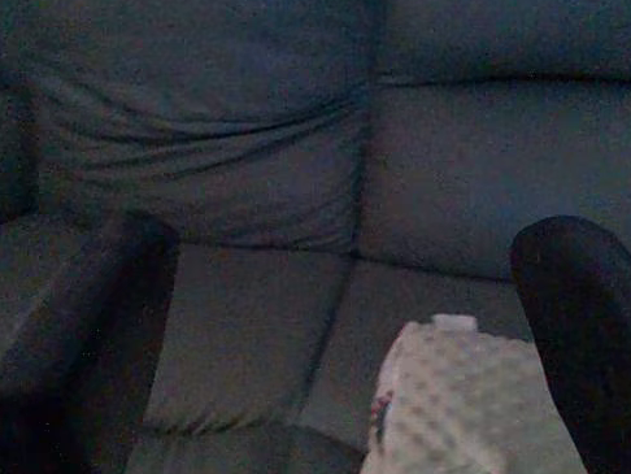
Operator: Please report the distance between the lens and the surface at 144,79.
(A) 111.2 centimeters (B) 67.6 centimeters (C) 41.1 centimeters
Robot: B
Operator: Could you work out the distance between the surface at 512,213 and the surface at 144,79?
(A) 77.5 centimeters (B) 49.6 centimeters (C) 31.7 centimeters (D) 20.3 centimeters
Robot: B
Operator: How far would I have to move to get from the surface at 334,69 to the surface at 257,78 in a straight line?
(A) 19.2 centimeters (B) 37.8 centimeters (C) 9.8 centimeters
Robot: C
Operator: The surface at 433,283 to the surface at 374,22, how far?
(A) 59.7 centimeters (B) 33.7 centimeters
Robot: B
Operator: How much distance separates the camera from the surface at 512,213?
(A) 65.0 centimeters (B) 30.4 centimeters
Robot: A
Operator: Would you say the surface at 257,78 sits under 100 centimeters away from the camera?
(A) Yes (B) No
Robot: A
Operator: How far from the camera would you say the surface at 334,69 is?
(A) 98.6 centimeters (B) 66.5 centimeters (C) 146.4 centimeters
Robot: B
